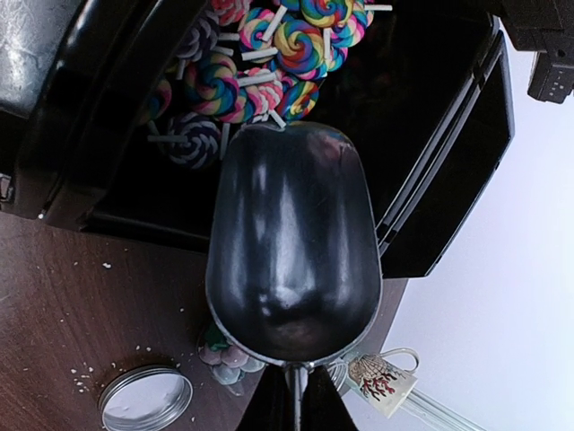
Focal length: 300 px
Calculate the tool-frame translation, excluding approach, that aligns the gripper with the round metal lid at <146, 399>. left 12.5cm, down 14.0cm
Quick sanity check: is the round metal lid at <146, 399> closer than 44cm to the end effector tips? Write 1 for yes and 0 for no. 1
